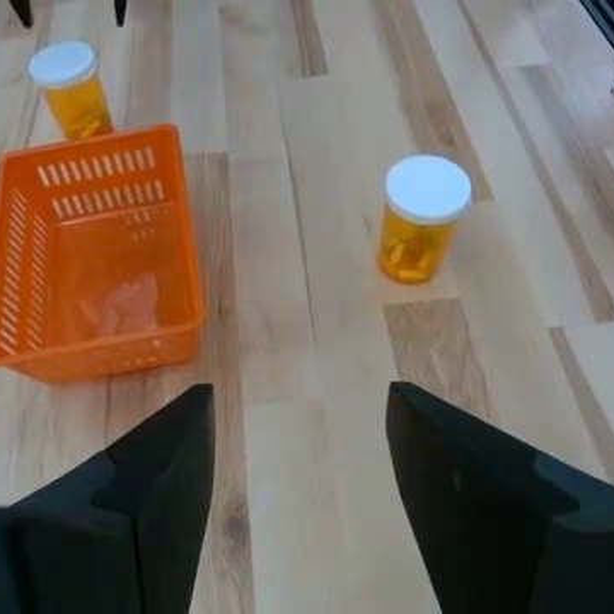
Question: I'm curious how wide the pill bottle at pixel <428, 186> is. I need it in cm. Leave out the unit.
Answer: 3.8

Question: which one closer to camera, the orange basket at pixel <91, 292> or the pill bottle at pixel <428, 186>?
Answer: pill bottle

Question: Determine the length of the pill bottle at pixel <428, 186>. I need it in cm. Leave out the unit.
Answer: 7.4

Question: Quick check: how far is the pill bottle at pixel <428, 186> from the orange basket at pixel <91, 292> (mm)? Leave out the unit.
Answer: 211

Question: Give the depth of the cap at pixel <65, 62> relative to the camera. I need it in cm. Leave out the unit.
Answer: 37.4

